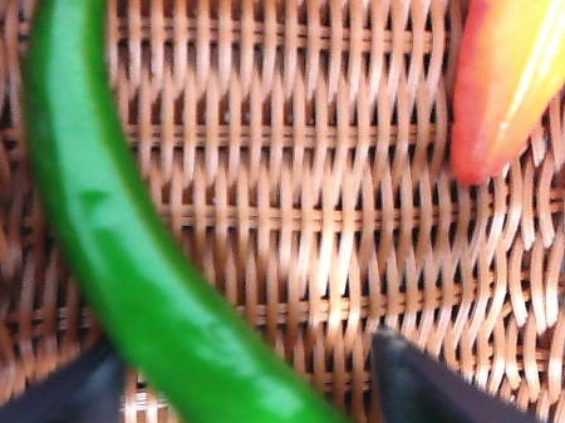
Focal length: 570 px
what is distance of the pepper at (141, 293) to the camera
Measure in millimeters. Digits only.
106
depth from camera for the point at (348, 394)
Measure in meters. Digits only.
0.096
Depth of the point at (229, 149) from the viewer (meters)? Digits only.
0.140
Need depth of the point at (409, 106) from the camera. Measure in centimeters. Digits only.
15.0
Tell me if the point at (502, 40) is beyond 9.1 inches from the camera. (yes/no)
No.
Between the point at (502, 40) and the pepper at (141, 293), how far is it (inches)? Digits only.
3.8
